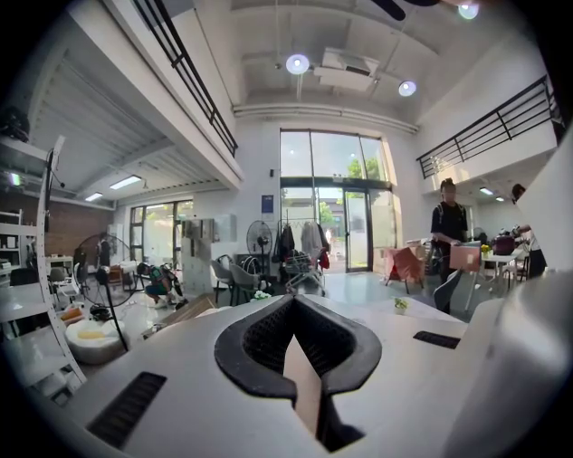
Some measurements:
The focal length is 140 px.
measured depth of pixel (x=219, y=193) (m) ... 3.5
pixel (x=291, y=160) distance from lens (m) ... 3.8
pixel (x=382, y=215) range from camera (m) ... 3.7
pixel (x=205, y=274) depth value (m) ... 2.9
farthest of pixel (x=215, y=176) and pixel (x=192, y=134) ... pixel (x=215, y=176)
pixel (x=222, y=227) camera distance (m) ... 3.1
